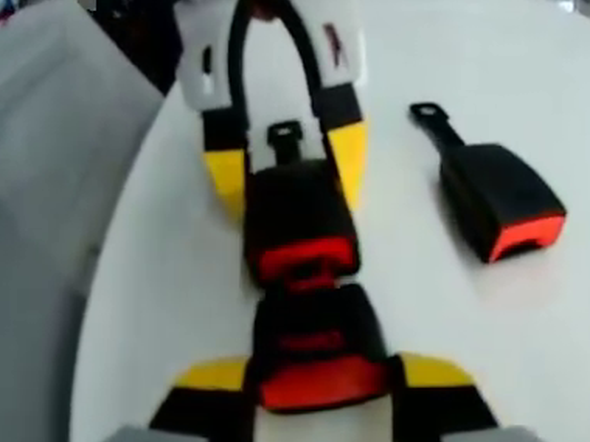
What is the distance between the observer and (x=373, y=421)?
10.8 cm

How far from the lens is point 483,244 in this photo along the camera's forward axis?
13.8 cm

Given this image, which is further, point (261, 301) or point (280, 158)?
point (280, 158)

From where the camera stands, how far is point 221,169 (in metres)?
0.17

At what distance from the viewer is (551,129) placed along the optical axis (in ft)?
0.68

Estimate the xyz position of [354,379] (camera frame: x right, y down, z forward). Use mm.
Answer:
(20, 55, 103)

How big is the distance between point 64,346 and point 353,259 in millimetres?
191

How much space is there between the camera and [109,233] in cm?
20.8

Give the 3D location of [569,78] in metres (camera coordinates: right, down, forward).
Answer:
(0.341, -0.179, 0.272)

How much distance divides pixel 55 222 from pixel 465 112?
335 mm

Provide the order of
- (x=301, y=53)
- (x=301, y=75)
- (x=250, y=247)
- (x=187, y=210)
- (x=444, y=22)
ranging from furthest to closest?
(x=444, y=22) > (x=301, y=75) > (x=187, y=210) > (x=301, y=53) > (x=250, y=247)

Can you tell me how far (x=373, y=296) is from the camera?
14.6 cm

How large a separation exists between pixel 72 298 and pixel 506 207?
27.0 centimetres

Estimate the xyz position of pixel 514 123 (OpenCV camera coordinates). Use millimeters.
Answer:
(181, -81, 218)

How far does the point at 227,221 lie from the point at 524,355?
17.6 centimetres

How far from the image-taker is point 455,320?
5.09 inches

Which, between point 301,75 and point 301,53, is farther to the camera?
point 301,75

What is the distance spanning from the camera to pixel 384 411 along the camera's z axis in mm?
110

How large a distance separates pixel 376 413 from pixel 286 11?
19.3 cm

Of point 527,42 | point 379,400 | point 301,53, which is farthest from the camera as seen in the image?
point 527,42

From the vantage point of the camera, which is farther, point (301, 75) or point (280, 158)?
point (301, 75)

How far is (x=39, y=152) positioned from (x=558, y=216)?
33.9cm

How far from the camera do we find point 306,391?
0.339 feet
